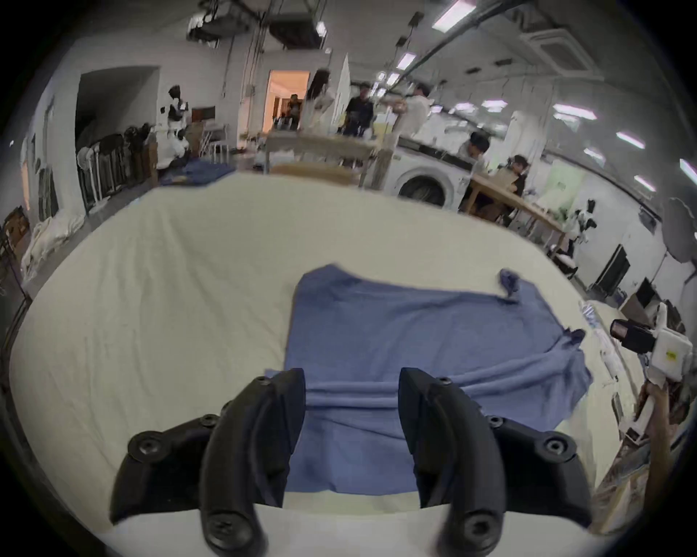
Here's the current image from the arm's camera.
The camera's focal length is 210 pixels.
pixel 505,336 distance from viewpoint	0.297 meters
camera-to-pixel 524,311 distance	0.356 meters
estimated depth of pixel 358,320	0.278 meters
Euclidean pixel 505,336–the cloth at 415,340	0.197 meters
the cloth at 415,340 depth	0.266 meters
